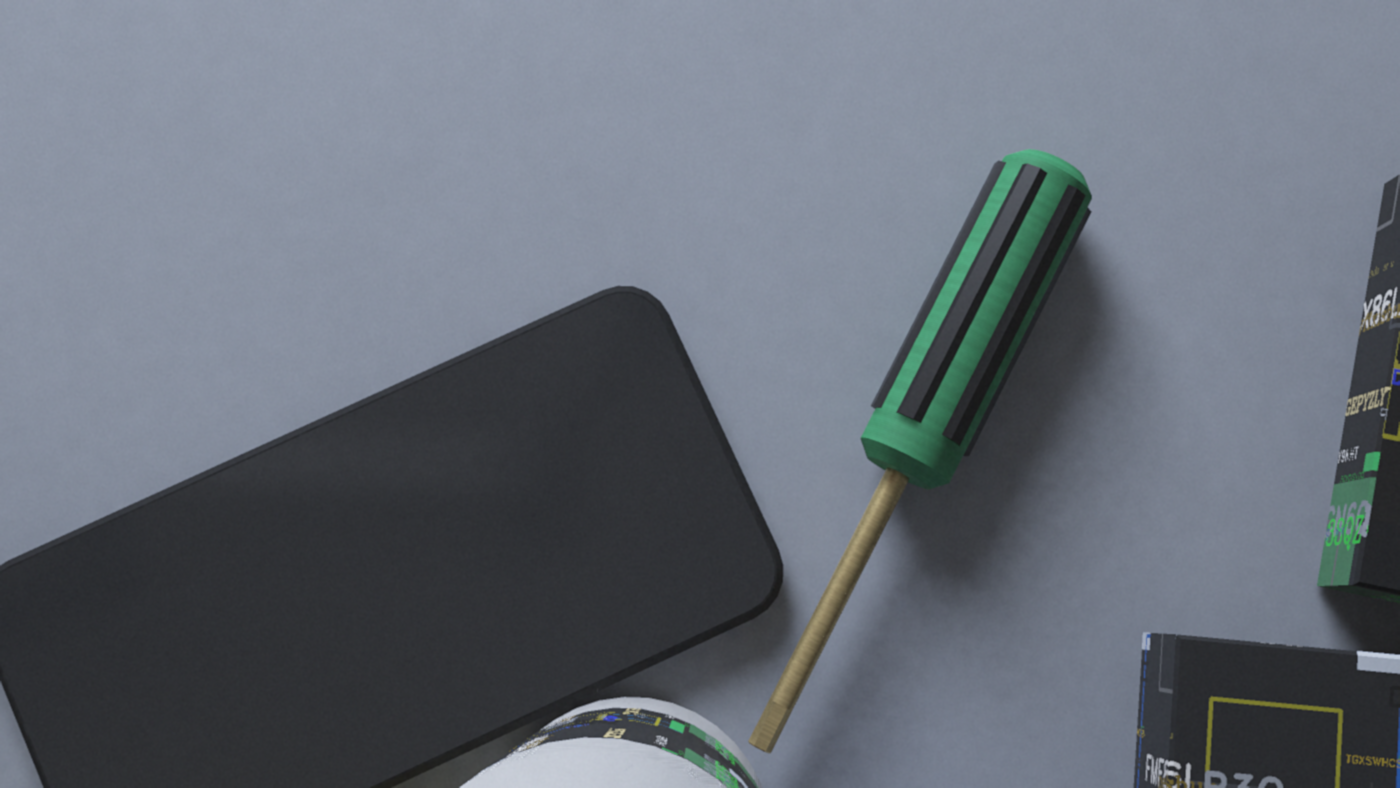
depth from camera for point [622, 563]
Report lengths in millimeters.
361 millimeters

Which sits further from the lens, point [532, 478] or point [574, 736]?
point [532, 478]

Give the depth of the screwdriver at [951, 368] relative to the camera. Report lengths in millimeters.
352 millimeters

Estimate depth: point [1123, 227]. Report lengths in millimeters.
378 millimeters

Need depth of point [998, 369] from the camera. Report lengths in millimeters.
357 millimeters

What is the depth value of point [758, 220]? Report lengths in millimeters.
379 millimeters

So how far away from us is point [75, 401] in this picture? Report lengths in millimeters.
375 millimeters

